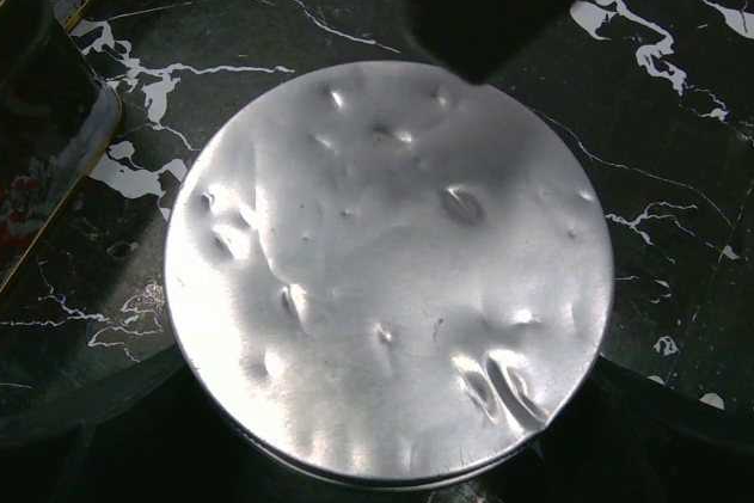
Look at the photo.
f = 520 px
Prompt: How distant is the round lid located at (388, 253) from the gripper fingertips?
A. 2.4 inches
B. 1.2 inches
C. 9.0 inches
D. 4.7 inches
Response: A

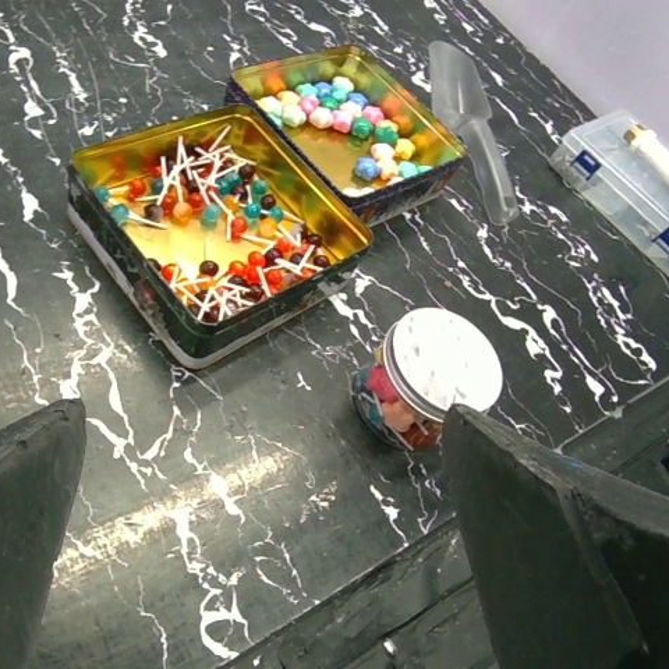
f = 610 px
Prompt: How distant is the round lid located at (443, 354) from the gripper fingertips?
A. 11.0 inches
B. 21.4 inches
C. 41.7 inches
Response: A

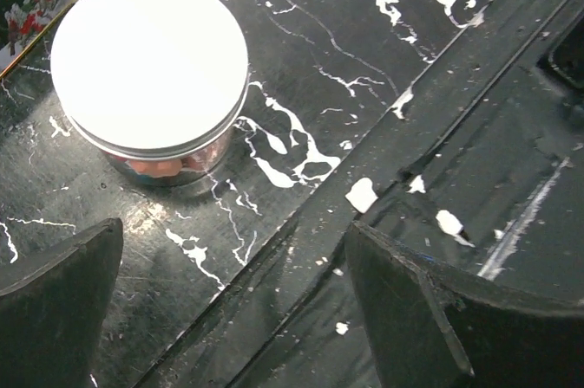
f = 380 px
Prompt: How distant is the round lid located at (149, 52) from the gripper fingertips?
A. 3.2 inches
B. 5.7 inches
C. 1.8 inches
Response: A

